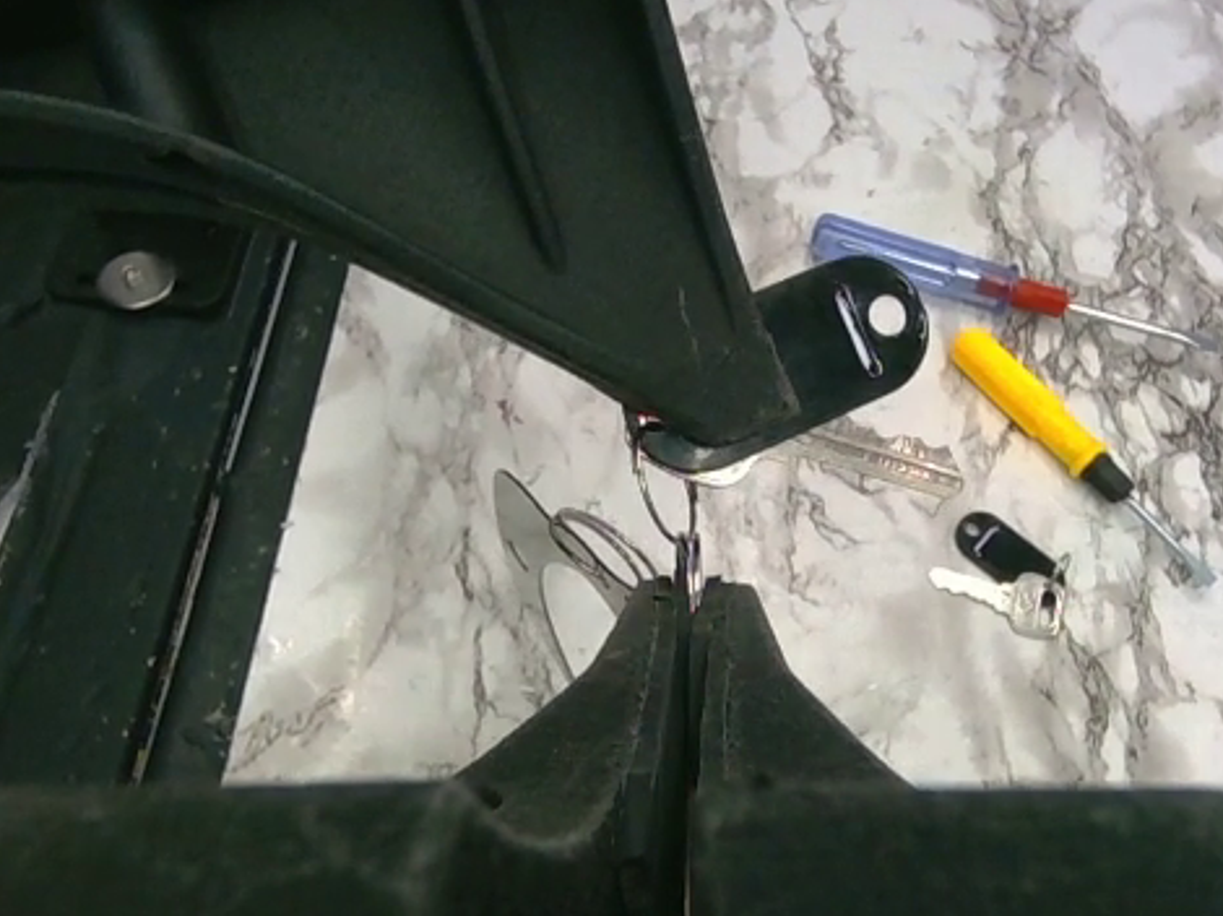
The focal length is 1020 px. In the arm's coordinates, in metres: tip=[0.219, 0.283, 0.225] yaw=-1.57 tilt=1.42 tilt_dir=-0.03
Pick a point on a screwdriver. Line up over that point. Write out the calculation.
Screwdriver: at (982, 357)
Going straight down, the gripper lands at: (627, 880)
Offset right in the picture: about 0.142 m
Offset up in the picture: about 0.216 m
Picture right, in the arm's axes = (cos(yaw), sin(yaw)) = (cos(-1.57), sin(-1.57)) = (0.001, -1.000)
Picture up, in the arm's axes = (-sin(yaw), cos(yaw)) = (1.000, 0.001)
Move = offset right * picture right + offset up * picture up = 0.142 * (0.001, -1.000) + 0.216 * (1.000, 0.001) = (0.216, -0.142) m
Target = tip + move = (0.219, 0.283) + (0.216, -0.142) = (0.435, 0.141) m
Distance to move = sqrt(0.216^2 + (-0.142)^2) = 0.258 m
Lined up before the move (within 0.02 m)? 0.258 >= 0.02, so no
